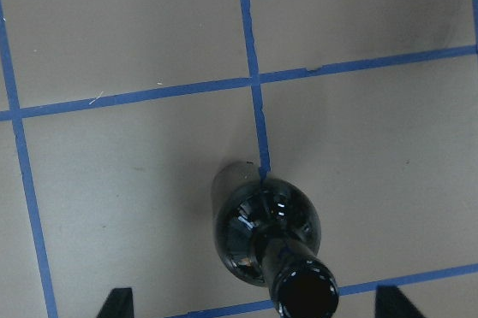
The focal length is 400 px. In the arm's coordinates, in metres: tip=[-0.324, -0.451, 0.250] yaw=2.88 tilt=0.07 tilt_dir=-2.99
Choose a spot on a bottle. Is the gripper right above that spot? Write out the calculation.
Bottle: pixel (266, 220)
Going straight down, the gripper lands at: (232, 235)
Gap right in the picture ≈ 0.021 m
Gap up in the picture ≈ 0.010 m
Picture right, in the arm's axes = (cos(yaw), sin(yaw)) = (cos(2.88), sin(2.88)) = (-0.966, 0.259)
Picture up, in the arm's axes = (-sin(yaw), cos(yaw)) = (-0.259, -0.966)
Move = gap right × picture right + gap up × picture up = 0.021 × (-0.966, 0.259) + 0.010 × (-0.259, -0.966) = (-0.023, -0.004) m
Target = tip + move = (-0.324, -0.451) + (-0.023, -0.004) = (-0.347, -0.455) m
Distance to move = √((-0.023)² + (-0.004)²) = 0.023 m
Lined up (within 0.02 m)? 0.023 ≥ 0.02, so no
